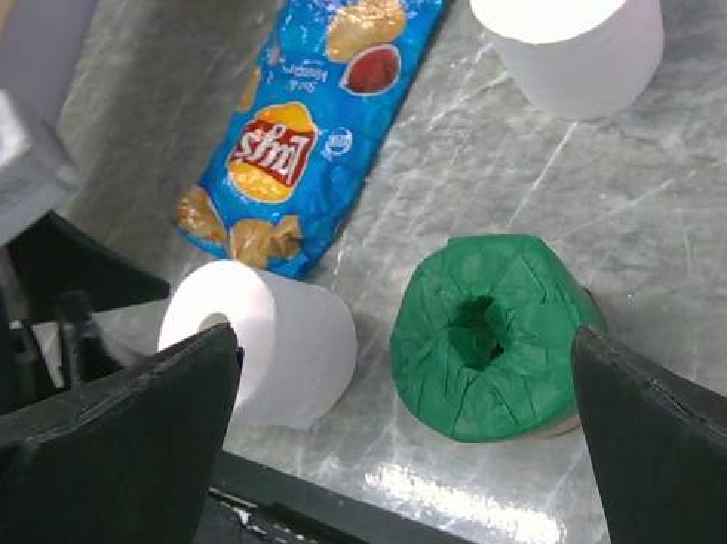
If a strip of tape covers one side edge of the picture far enough to hide the white paper towel roll at <295, 329> but not the green roll at <493, 309>, which edge is it on: right or left? -> left
In image pixel coordinates, with x growing rightward, does the green roll at <493, 309> have a larger x value than the white paper towel roll at <295, 329>? -> yes
